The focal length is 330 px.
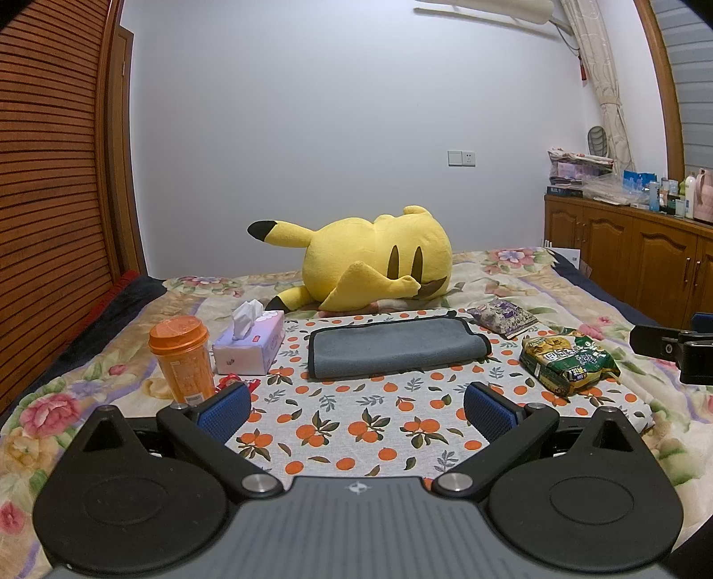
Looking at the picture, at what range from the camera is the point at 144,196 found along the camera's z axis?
1.670m

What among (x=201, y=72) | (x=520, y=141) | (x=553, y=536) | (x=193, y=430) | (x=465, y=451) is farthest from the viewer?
(x=520, y=141)

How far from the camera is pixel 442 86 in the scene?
160.0 cm

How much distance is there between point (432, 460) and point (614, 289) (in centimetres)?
159.3

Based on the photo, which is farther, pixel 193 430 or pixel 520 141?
pixel 520 141

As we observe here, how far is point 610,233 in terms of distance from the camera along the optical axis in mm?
1301

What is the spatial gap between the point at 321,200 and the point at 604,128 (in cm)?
187.9

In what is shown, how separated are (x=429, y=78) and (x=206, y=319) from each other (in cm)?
178.2

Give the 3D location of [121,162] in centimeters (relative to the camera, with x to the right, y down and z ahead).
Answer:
(-140.9, -86.1, 144.8)

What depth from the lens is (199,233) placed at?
70.77 inches

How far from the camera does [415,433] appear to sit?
0.383 m

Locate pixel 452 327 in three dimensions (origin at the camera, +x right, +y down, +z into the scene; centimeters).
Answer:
(18.4, 3.8, 64.4)

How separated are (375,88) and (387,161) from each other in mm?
452

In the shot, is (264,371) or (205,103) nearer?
(264,371)

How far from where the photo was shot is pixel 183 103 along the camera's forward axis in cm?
149.6

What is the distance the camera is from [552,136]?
1.713m

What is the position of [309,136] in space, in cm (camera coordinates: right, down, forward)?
(-28.3, -95.8, 166.4)

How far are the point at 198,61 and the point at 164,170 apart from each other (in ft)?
2.384

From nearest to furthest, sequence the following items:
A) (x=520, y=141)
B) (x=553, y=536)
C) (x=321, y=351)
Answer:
(x=553, y=536)
(x=321, y=351)
(x=520, y=141)

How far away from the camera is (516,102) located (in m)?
1.637

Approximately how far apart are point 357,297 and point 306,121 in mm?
1365

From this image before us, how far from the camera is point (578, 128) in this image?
1683 mm

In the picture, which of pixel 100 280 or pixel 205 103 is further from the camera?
pixel 205 103
